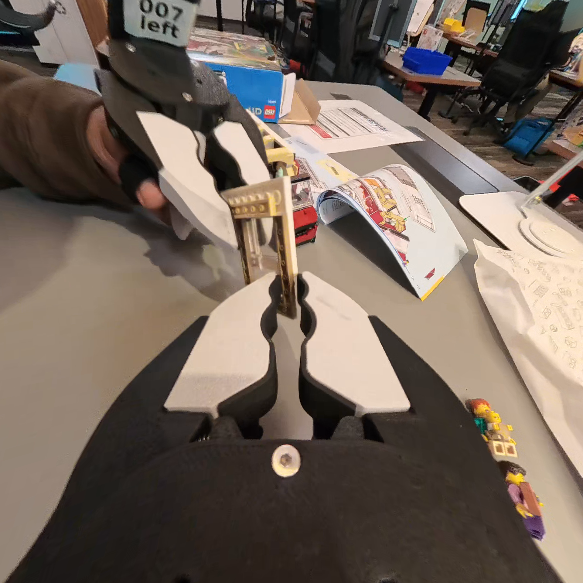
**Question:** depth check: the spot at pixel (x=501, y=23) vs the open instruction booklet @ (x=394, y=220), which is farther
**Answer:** the spot at pixel (x=501, y=23)

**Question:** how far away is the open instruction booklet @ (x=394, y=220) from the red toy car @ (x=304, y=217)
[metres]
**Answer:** 0.099 metres

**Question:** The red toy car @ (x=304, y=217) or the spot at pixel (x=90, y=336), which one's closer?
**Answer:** the spot at pixel (x=90, y=336)

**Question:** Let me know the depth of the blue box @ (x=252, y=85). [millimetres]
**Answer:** 403 millimetres

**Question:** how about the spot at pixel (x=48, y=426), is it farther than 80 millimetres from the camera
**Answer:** yes

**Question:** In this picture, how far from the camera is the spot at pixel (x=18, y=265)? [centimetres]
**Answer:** 21.0 centimetres

